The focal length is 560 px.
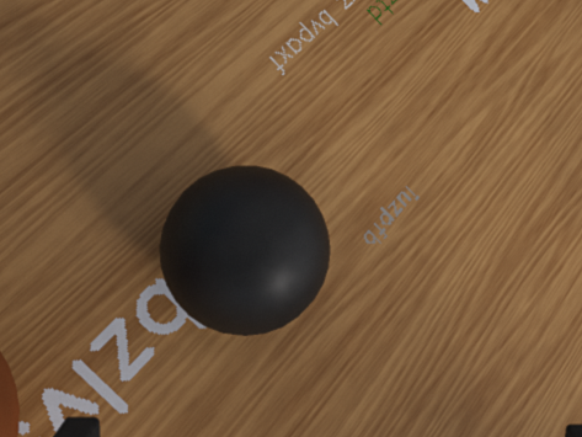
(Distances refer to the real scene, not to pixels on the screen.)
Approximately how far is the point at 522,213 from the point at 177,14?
18.5cm

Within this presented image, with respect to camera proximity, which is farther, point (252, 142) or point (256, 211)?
point (252, 142)

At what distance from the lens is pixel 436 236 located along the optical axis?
25.7 centimetres

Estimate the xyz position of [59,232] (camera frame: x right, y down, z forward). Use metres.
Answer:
(-0.085, 0.005, 0.207)

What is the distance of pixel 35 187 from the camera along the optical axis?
20.7 centimetres

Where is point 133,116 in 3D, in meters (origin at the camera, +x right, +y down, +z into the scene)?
(-0.063, -0.041, 0.223)

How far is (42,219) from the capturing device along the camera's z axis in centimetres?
20.6

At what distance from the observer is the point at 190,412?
21.0 cm

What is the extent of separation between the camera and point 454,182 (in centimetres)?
26.6

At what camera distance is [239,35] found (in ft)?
0.803

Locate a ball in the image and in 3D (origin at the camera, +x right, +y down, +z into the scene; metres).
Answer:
(245, 250), at (-0.014, 0.009, 0.168)

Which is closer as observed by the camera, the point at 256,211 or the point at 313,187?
the point at 256,211

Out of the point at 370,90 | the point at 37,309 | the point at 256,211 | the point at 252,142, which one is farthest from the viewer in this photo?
the point at 370,90

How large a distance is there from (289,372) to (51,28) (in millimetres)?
165

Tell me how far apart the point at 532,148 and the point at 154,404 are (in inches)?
8.45

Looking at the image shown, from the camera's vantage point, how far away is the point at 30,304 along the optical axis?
0.199 meters

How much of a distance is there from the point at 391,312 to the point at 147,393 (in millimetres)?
105

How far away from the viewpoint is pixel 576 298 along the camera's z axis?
276mm
